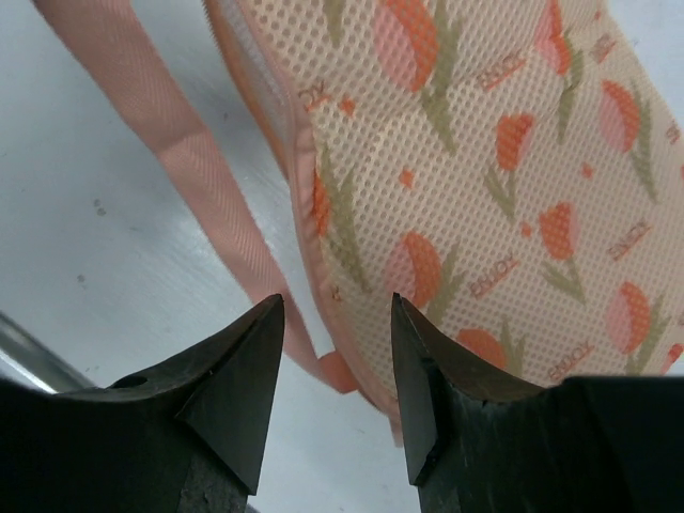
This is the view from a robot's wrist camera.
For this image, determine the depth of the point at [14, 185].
The point at [14, 185] sits about 22.1 cm away.

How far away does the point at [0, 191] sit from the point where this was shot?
The depth is 22.1 cm.

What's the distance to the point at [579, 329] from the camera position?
I'd say 17.0 cm.

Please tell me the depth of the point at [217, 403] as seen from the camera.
7.9 cm or so.

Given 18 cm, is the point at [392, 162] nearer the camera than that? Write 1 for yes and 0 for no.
1

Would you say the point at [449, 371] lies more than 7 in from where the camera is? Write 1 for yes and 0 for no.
0

